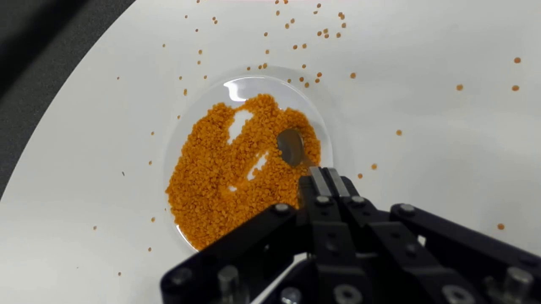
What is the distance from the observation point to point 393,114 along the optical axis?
248 mm

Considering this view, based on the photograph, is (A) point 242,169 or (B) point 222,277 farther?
(A) point 242,169

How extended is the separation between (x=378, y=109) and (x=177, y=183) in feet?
0.702

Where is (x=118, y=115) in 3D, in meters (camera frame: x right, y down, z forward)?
(-0.204, -0.049, 0.399)

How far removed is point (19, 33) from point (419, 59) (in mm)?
2856

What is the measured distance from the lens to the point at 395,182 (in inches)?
9.40

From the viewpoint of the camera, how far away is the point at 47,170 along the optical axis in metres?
0.446

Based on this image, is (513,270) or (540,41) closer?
(513,270)

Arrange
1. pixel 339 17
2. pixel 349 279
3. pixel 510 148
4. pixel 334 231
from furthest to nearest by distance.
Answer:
pixel 339 17, pixel 510 148, pixel 334 231, pixel 349 279

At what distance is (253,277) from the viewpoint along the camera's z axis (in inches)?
3.95

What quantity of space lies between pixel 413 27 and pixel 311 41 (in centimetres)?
9.2

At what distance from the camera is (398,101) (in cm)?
24.8

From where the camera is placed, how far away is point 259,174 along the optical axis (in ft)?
0.928

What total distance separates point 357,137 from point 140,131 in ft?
0.886

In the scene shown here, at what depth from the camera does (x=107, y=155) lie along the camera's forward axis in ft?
1.294

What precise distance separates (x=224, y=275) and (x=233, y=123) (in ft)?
0.776

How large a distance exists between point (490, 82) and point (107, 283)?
443 mm

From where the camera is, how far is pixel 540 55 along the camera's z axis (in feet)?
0.698

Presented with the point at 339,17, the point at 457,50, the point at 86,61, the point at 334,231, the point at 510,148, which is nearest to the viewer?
the point at 334,231

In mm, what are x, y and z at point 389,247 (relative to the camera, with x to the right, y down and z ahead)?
(38, 30, 90)

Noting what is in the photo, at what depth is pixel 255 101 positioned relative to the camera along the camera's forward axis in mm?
302

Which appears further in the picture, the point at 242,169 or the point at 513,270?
the point at 242,169

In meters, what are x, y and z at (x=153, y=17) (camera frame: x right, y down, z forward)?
(-0.157, -0.187, 0.403)
